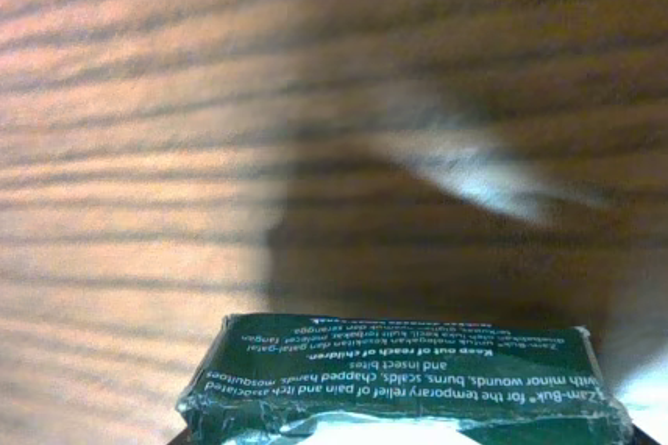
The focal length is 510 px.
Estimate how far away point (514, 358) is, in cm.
7.1
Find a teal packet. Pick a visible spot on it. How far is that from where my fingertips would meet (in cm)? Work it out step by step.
Where the fingertips would meet: at (381, 444), depth ≈ 9.5 cm
Teal packet: at (384, 430), depth ≈ 6.3 cm
Forward = object depth - fingertip depth = 6.3 - 9.5 = -3.2 cm
Right of the fingertips ≈ 0.0 cm
Down from the fingertips ≈ -1.3 cm
Total distance = √(forward² + right² + down²) = √((-3.2)² + 0.0² + (-1.3)²) = 3.5 cm
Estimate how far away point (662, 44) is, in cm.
6.4
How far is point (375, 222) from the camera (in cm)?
9.0
